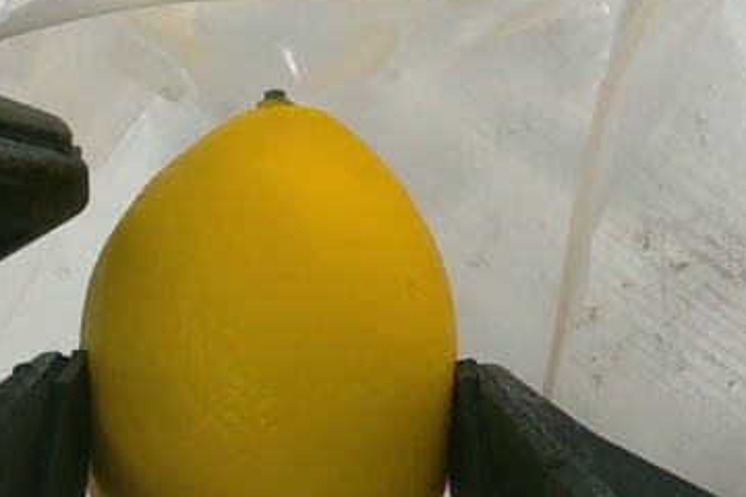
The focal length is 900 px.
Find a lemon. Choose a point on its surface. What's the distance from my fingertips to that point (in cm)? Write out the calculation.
Where the fingertips would meet: at (269, 376), depth ≈ 14.9 cm
Lemon: at (266, 324), depth ≈ 12.4 cm
Ahead = object depth - fingertip depth = 12.4 - 14.9 = -2.5 cm
Right of the fingertips ≈ 0.0 cm
Down from the fingertips ≈ -1.0 cm
Total distance = sqrt(ahead^2 + right^2 + down^2) = sqrt((-2.5)^2 + 0.0^2 + (-1.0)^2) = 2.7 cm
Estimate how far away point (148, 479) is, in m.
0.127
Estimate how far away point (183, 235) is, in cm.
13.0
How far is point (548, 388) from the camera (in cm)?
28.6
